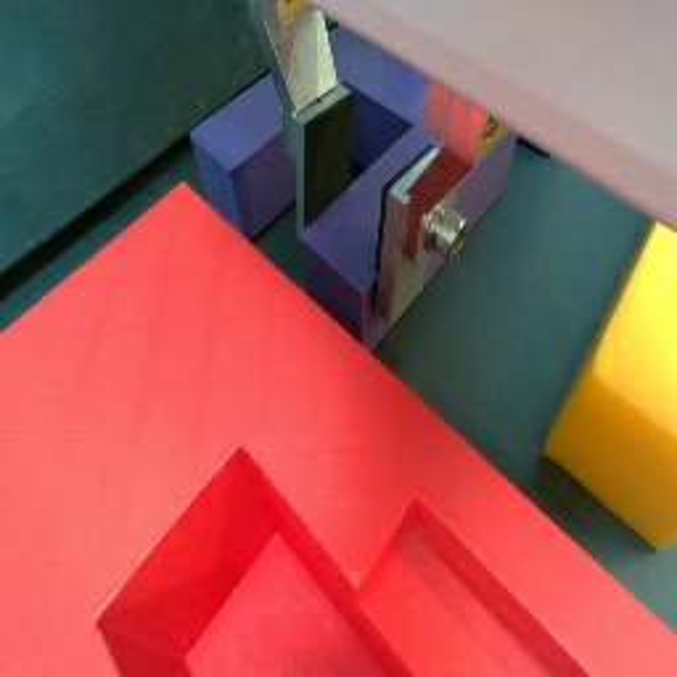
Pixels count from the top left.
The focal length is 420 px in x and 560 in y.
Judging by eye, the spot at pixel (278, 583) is 11.6 centimetres from the camera.
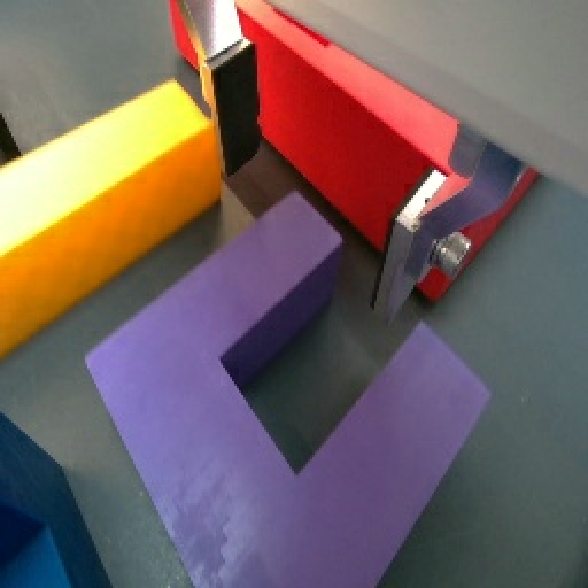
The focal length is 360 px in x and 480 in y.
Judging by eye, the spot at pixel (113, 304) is 16.7 centimetres from the camera.
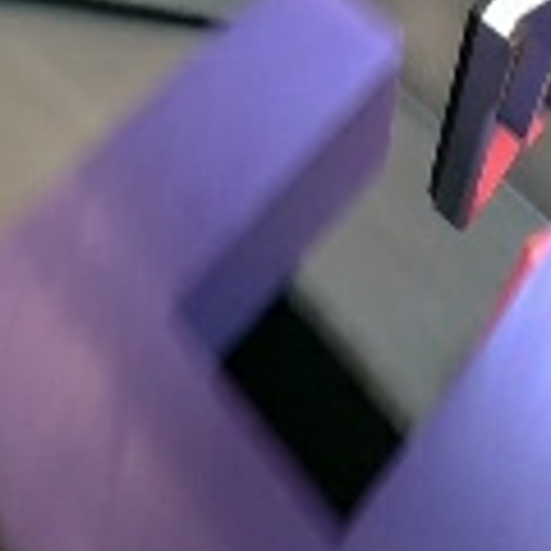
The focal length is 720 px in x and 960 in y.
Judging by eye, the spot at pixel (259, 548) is 10.5 centimetres from the camera.
